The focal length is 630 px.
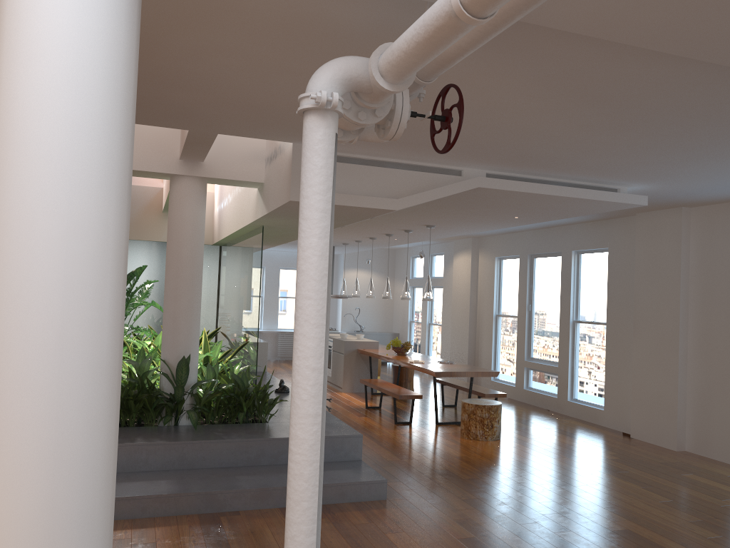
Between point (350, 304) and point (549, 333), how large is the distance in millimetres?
6129

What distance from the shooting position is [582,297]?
29.3 ft

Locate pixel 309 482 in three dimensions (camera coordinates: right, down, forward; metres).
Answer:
(-0.16, 0.60, 1.82)

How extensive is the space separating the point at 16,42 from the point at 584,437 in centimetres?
738

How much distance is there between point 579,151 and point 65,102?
4.00m

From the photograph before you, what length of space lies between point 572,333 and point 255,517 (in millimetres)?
5967

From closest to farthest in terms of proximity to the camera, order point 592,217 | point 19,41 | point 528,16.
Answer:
point 19,41, point 528,16, point 592,217

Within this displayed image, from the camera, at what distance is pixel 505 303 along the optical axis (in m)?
10.8

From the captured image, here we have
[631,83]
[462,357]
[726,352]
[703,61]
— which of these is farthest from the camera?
[462,357]

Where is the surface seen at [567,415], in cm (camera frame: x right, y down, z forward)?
(285, 200, 893)

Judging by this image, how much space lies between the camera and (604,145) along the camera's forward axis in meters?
4.50

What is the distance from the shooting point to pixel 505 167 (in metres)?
5.36

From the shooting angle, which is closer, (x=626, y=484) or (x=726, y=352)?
(x=626, y=484)

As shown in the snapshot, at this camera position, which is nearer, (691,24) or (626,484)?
(691,24)

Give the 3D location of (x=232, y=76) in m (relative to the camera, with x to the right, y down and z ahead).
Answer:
(-0.71, -1.05, 3.37)

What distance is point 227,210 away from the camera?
8311 mm

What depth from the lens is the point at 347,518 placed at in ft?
14.6

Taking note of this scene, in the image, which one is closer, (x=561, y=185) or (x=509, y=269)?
(x=561, y=185)

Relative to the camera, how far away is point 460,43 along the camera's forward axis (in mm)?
2017

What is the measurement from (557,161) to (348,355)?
5.90 metres

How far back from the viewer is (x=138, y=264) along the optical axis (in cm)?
959

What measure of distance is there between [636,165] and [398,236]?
5.17 metres

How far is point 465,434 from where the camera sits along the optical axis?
7200 mm
